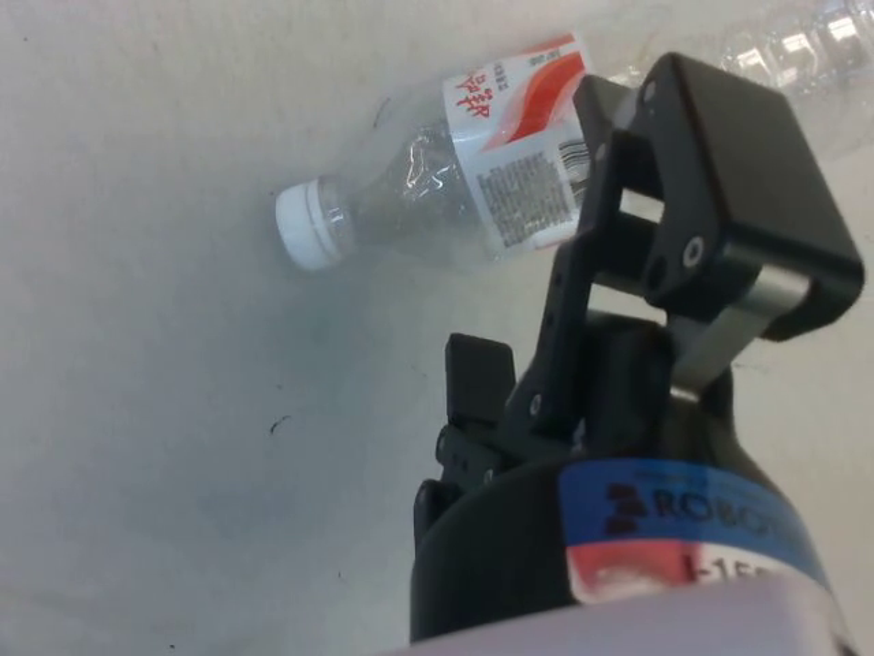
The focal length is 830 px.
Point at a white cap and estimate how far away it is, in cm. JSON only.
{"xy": [302, 224], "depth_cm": 29.7}
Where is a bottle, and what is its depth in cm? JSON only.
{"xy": [469, 176], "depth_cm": 26.7}
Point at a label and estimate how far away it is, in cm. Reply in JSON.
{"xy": [514, 123], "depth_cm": 26.0}
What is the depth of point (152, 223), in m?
0.342
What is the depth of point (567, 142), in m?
0.260
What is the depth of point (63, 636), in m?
0.520
